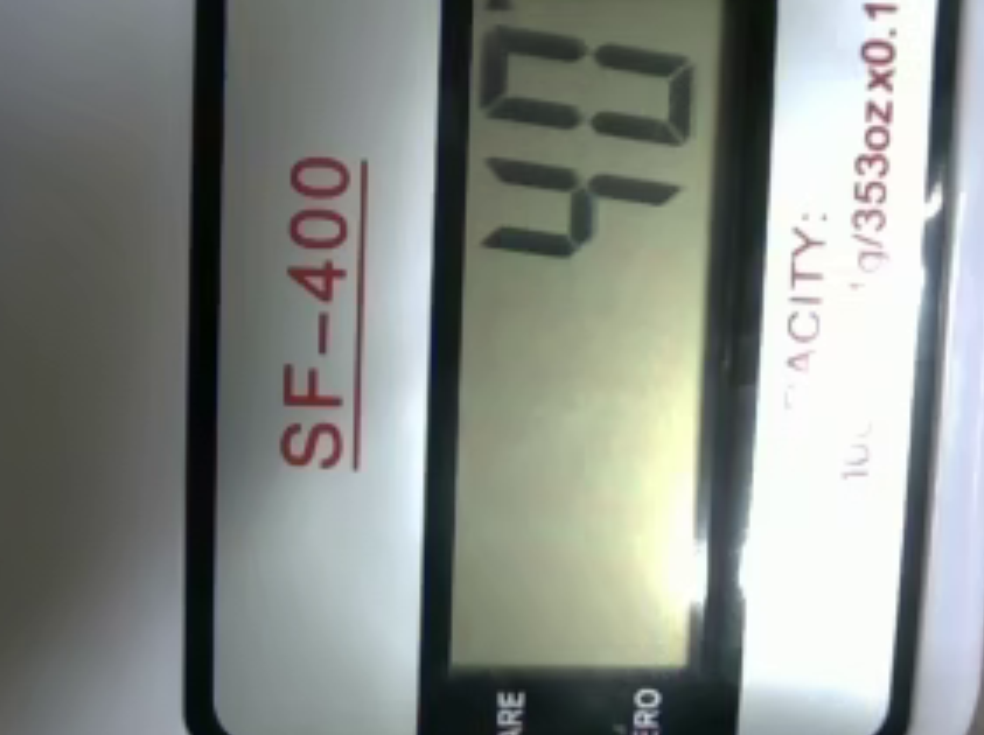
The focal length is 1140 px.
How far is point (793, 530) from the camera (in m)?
0.089
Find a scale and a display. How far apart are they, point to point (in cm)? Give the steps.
Scale: at (460, 533), depth: about 8.8 cm
Display: at (579, 561), depth: about 8.8 cm
Offset across the image: about 0.9 cm
Depth offset = 8.8 - 8.8 = 0.0 cm
Total distance = sqrt(offset across the image^2 + depth offset^2) = sqrt(0.9^2 + 0.0^2) = 0.9 cm
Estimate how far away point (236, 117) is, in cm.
8.5
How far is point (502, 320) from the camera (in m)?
0.087
